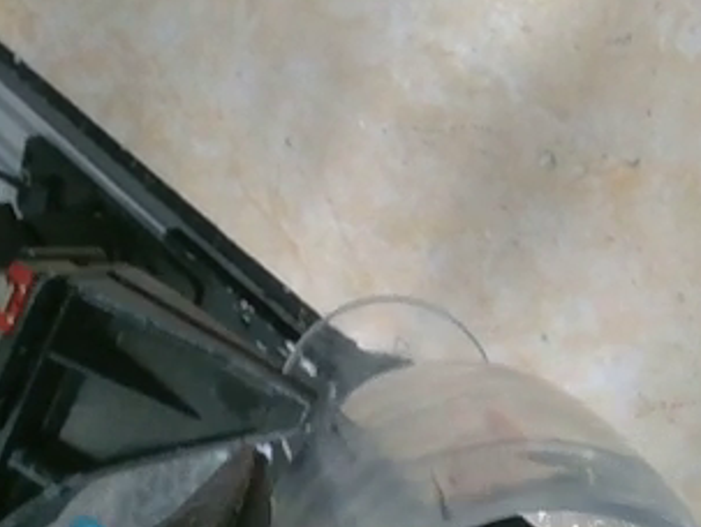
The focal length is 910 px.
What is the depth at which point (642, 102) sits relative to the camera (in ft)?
1.324

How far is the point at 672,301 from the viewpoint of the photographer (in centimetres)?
41.5

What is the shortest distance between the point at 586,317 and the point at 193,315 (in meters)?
0.228

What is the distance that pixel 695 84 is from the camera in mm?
387

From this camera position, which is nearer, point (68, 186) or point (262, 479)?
point (262, 479)

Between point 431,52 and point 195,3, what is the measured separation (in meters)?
0.174

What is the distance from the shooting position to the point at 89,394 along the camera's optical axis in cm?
28.1

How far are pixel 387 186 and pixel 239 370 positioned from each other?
250 millimetres

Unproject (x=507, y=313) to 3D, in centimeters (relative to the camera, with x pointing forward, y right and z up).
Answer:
(47.4, 8.3, -2.7)

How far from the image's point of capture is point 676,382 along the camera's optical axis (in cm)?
42.2

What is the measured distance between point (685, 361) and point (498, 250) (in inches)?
4.28

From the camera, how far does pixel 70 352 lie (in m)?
0.273

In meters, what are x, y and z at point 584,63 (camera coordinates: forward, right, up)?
(0.417, 0.106, 0.090)

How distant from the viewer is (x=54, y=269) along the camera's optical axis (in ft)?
0.883

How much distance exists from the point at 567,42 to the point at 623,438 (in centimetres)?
19.2

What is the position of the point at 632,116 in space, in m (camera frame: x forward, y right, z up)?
(0.408, 0.126, 0.065)

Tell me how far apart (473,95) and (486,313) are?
0.371 ft

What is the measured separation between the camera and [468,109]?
46.0 cm

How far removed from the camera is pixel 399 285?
0.515 meters
